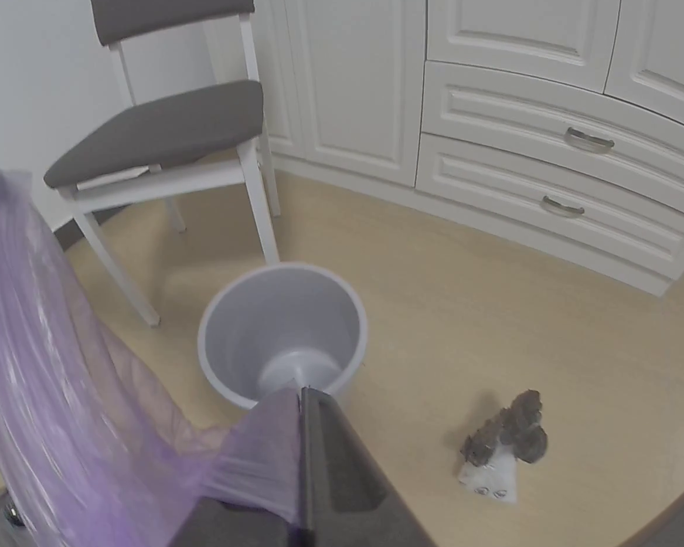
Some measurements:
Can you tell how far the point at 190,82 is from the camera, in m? 1.04
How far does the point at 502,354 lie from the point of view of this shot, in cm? 61
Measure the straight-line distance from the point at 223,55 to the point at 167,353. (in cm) 98
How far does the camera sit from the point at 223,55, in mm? 845
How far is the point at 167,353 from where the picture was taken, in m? 0.62
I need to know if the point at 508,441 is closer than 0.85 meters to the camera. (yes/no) yes
